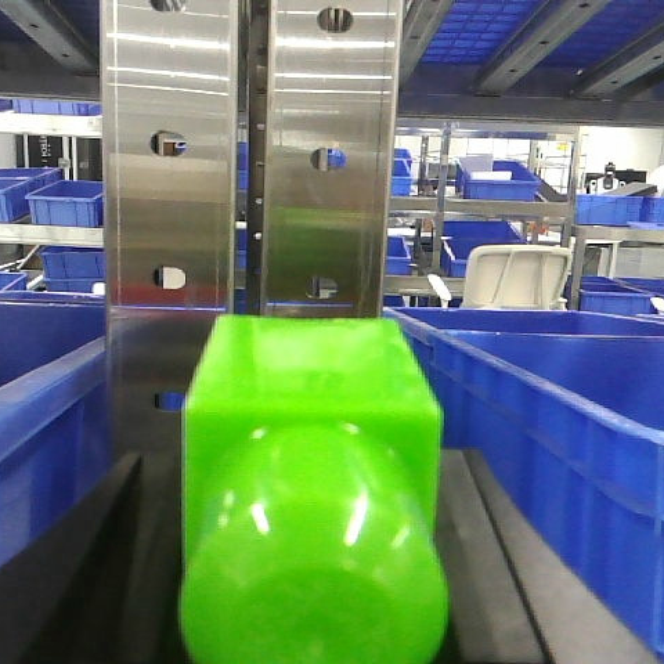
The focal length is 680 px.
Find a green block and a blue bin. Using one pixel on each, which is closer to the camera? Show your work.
Green block: at (309, 401), depth ≈ 8.7 cm
Blue bin: at (583, 430), depth ≈ 29.7 cm
Compare the depths: 8.7 < 29.7
Closer to the camera: green block
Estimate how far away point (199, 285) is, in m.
0.25
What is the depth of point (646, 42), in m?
0.80
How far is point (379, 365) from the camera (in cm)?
9.8
